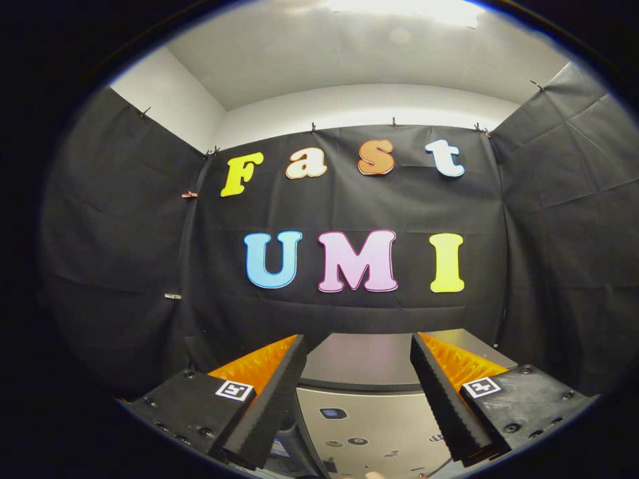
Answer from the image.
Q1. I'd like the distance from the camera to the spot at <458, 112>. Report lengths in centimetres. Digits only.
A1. 136.5

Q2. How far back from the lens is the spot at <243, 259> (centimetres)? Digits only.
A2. 111.2

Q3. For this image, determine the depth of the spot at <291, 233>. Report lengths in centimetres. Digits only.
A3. 107.3

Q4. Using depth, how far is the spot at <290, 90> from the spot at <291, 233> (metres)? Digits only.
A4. 2.288

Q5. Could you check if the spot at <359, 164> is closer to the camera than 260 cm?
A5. Yep.

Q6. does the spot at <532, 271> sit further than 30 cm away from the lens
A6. Yep.

